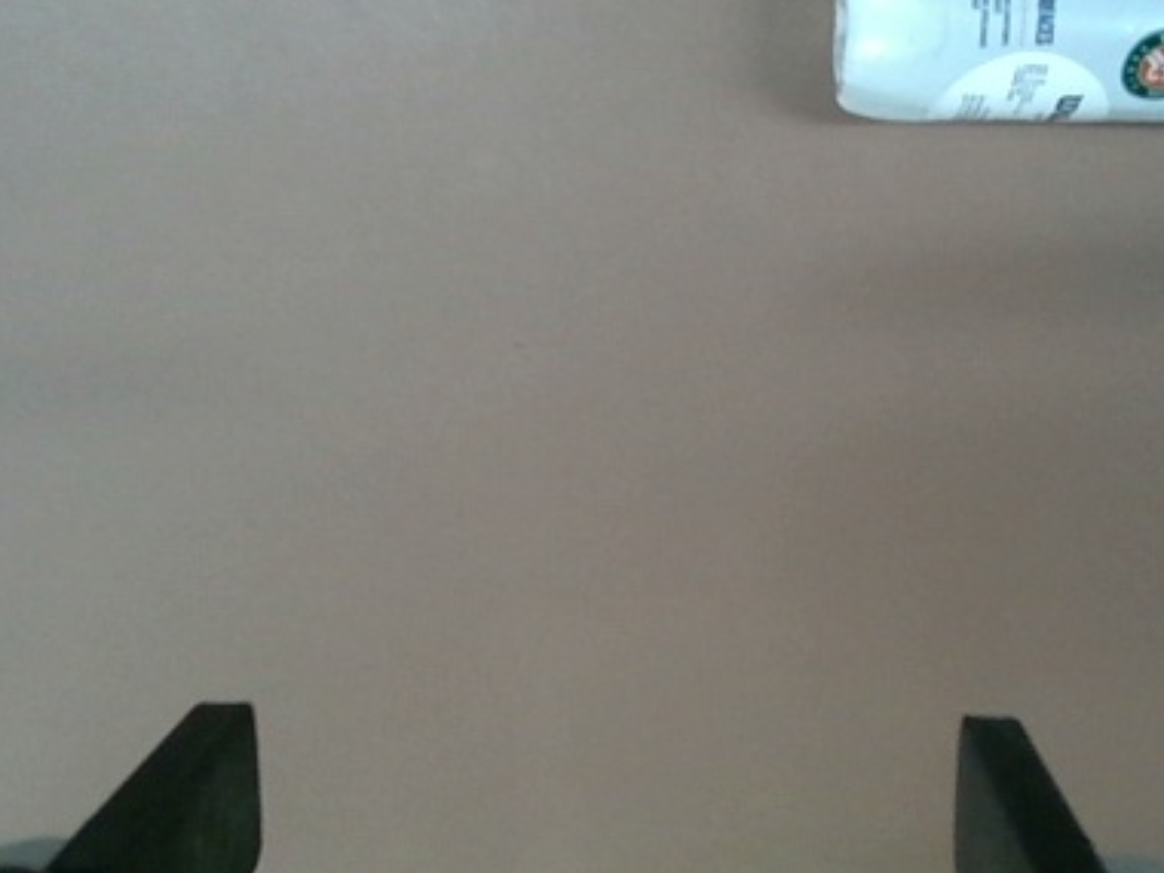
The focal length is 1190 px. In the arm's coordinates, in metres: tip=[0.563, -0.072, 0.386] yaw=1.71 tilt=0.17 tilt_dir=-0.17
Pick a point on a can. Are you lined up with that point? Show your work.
Can: at (963, 22)
Going straight down, the gripper lands at: (705, 256)
Offset right in the picture ~ 0.100 m
Offset up in the picture ~ 0.101 m
Picture right, in the arm's axes = (cos(yaw), sin(yaw)) = (cos(1.71), sin(1.71)) = (-0.139, 0.990)
Picture up, in the arm's axes = (-sin(yaw), cos(yaw)) = (-0.990, -0.139)
Move = offset right * picture right + offset up * picture up = 0.100 * (-0.139, 0.990) + 0.101 * (-0.990, -0.139) = (-0.114, 0.085) m
New position = tip + move = (0.563, -0.072) + (-0.114, 0.085) = (0.449, 0.013) m
Distance to move = sqrt((-0.114)**2 + 0.085**2) = 0.142 m
Lined up (within 0.02 m)? 0.142 >= 0.02, so no
